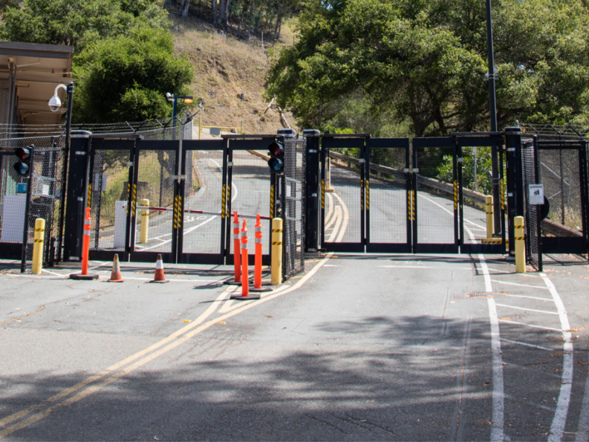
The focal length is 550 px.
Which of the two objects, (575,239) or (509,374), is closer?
(509,374)

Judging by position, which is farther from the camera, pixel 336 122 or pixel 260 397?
pixel 336 122

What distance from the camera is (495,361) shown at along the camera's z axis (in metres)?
6.17

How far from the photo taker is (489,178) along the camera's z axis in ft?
64.9

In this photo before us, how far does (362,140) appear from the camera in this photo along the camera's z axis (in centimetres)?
1440

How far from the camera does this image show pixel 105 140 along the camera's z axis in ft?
46.1

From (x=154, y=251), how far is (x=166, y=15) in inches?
2018

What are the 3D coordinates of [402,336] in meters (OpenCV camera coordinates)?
(1.42, 1.52, 7.28)

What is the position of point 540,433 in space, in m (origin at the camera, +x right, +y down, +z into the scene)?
(1.91, 1.65, 4.31)

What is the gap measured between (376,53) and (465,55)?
15.3 ft

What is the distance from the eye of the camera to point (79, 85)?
30940 millimetres

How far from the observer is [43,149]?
13049 millimetres

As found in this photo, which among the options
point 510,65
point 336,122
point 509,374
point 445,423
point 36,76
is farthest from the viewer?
point 336,122

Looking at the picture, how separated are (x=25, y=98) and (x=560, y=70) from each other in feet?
87.0

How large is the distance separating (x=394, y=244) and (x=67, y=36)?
32724 mm

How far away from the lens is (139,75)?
29203 millimetres

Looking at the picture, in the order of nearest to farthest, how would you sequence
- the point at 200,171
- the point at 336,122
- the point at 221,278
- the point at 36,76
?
the point at 221,278 < the point at 200,171 < the point at 36,76 < the point at 336,122

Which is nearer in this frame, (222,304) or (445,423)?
(445,423)

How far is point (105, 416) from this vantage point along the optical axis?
4.49 meters

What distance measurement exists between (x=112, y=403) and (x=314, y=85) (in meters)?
26.4

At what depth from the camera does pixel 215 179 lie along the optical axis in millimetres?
14025

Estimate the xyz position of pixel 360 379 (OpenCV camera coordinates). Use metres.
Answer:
(0.66, 1.59, 5.53)

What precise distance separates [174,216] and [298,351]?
7666 millimetres
